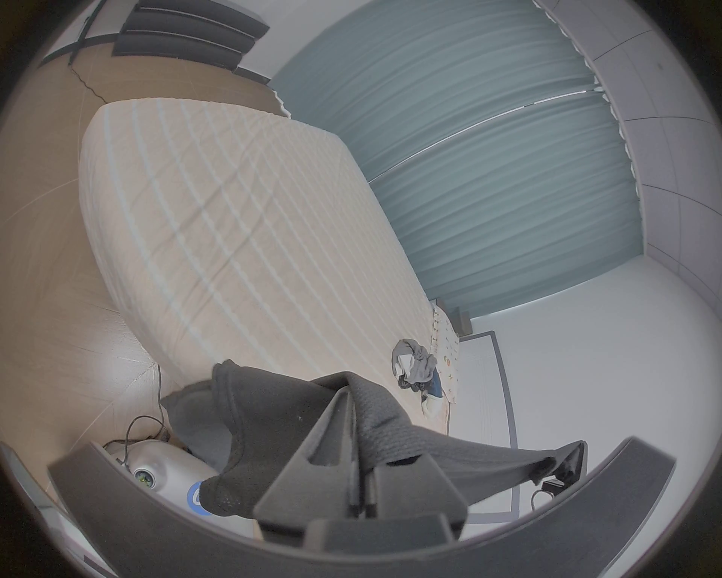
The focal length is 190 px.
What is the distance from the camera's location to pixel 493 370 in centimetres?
123.7

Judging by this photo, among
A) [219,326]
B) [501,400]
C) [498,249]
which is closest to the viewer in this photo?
[219,326]

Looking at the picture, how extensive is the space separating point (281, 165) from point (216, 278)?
19.06 inches

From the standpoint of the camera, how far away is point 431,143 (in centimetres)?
131.0

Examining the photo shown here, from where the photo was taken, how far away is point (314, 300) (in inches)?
21.39

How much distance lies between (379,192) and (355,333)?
145.6 centimetres

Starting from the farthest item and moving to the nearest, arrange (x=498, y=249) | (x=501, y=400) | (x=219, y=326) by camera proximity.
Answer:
(x=498, y=249), (x=501, y=400), (x=219, y=326)

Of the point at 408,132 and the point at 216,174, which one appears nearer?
the point at 216,174

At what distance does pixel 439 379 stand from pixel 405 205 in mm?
1414

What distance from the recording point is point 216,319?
313 mm

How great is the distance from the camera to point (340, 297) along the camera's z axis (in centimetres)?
65.0

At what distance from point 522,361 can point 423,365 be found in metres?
1.040

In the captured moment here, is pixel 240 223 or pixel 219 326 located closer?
pixel 219 326

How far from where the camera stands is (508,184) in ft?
4.074

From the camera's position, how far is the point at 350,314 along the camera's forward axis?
663mm

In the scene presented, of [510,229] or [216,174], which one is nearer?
[216,174]

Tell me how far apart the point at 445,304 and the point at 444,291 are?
165mm

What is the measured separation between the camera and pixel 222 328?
31.7 centimetres

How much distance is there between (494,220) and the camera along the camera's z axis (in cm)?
142.3

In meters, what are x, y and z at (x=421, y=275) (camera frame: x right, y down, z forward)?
(0.615, -0.136, 1.912)

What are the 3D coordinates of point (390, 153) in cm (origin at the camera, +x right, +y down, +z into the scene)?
(25.4, -115.9, 146.3)

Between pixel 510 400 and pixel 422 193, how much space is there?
1.716 m

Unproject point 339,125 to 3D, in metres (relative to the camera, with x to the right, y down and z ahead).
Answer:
(-0.197, -1.493, 1.464)
